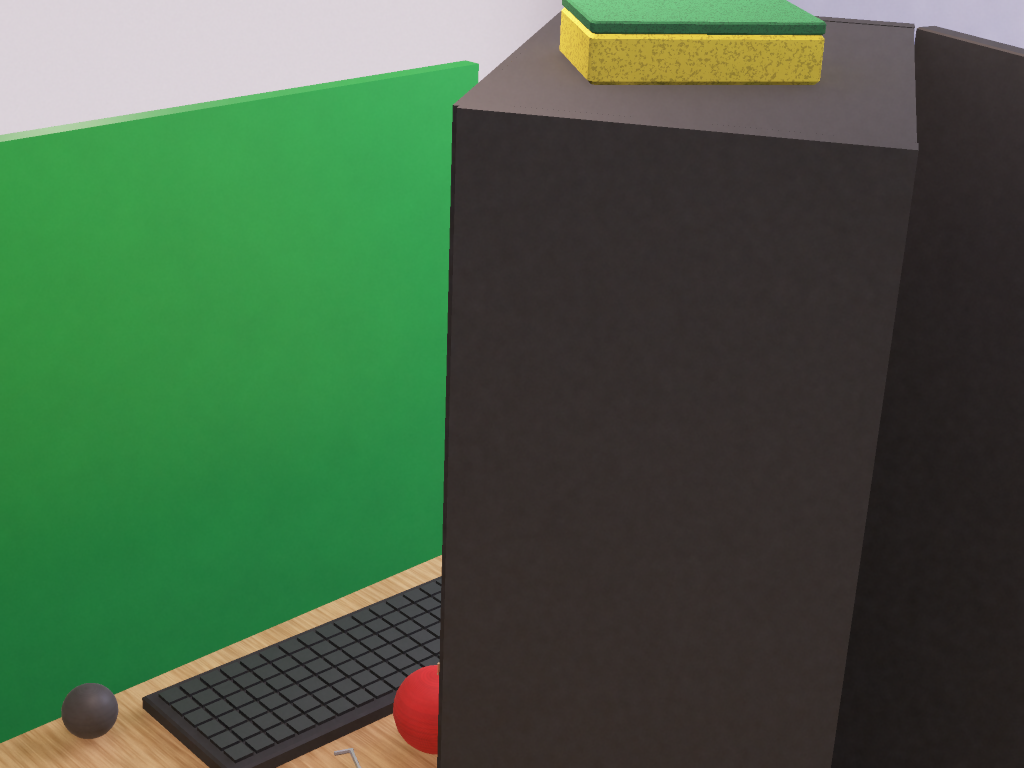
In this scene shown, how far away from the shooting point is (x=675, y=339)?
70.9 cm

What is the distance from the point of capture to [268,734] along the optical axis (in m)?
1.228

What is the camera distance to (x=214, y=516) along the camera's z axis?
1.572 metres

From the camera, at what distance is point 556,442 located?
74.2 centimetres

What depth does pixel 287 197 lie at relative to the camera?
1512mm

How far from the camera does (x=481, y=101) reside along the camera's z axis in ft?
2.315

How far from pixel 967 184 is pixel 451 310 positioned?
13.33 inches

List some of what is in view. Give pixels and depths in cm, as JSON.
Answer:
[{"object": "keyboard", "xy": [304, 685], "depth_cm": 128.8}]

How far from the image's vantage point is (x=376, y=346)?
65.13 inches

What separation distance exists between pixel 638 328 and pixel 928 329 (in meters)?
0.303

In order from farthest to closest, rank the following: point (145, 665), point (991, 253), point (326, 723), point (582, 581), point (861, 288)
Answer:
point (145, 665)
point (326, 723)
point (991, 253)
point (582, 581)
point (861, 288)

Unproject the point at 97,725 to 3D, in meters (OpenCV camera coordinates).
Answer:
(-0.317, 0.261, 1.220)

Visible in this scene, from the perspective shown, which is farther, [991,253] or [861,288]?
[991,253]

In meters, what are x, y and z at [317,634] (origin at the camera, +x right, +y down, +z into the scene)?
(-0.165, 0.213, 1.358)

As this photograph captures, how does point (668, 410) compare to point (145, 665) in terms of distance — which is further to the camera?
point (145, 665)

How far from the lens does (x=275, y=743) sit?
1.221 metres

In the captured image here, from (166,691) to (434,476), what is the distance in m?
0.559

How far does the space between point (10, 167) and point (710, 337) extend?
0.792 meters
